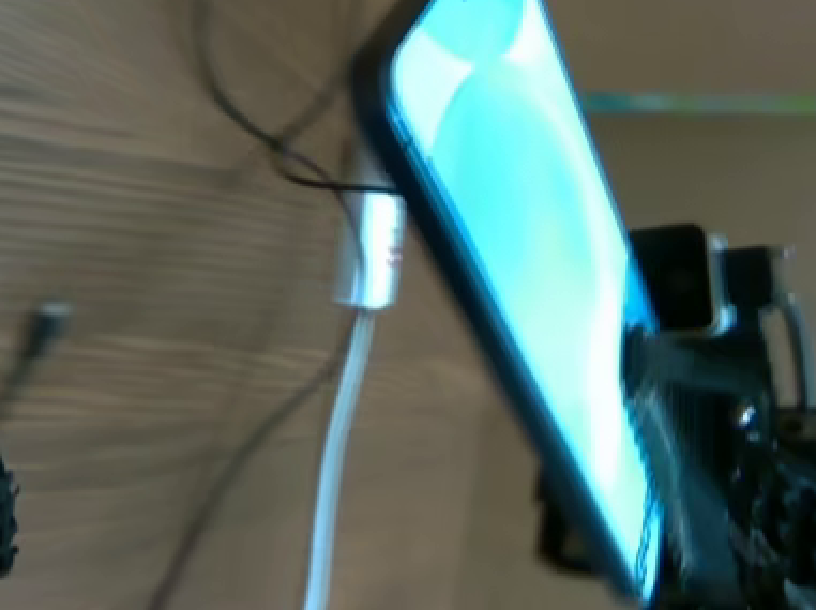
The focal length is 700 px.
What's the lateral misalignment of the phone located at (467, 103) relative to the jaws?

0.019 metres to the right.

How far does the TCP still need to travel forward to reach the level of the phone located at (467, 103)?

0.041 metres.

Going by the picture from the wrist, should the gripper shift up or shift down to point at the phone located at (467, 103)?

Up.

